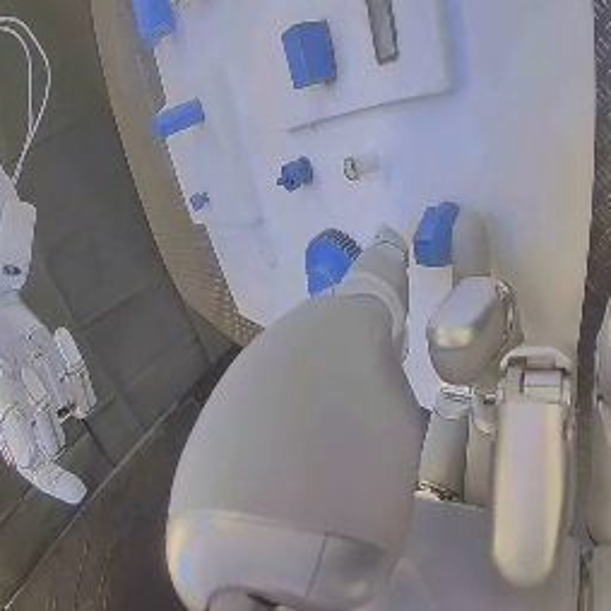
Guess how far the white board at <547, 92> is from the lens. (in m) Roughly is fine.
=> 0.08 metres
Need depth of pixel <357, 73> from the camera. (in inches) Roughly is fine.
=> 5 inches
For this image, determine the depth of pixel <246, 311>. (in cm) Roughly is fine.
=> 43 centimetres
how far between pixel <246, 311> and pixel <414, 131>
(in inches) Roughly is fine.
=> 13 inches
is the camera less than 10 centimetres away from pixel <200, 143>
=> nope
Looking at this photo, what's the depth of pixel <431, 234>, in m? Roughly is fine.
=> 0.13 metres
